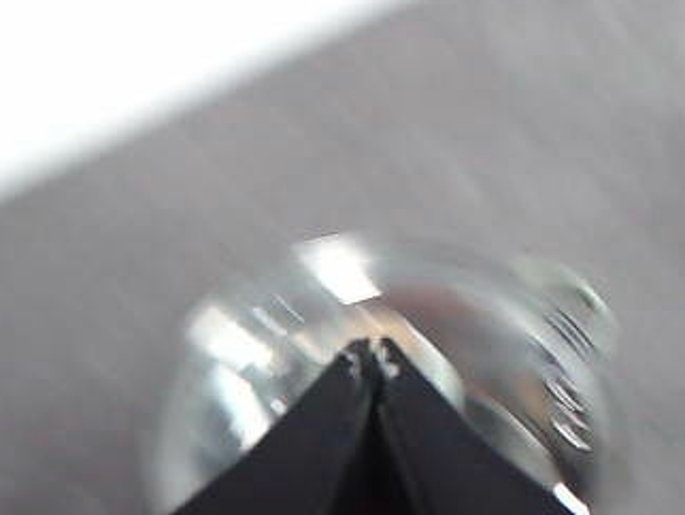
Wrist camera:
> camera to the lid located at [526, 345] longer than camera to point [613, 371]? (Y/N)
N.
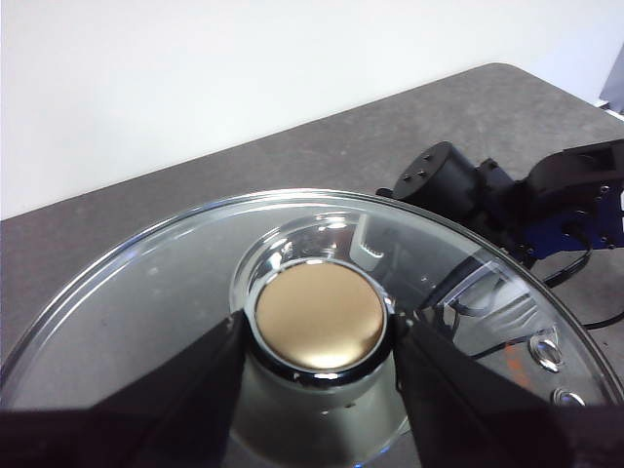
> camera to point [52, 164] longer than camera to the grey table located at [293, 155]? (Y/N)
N.
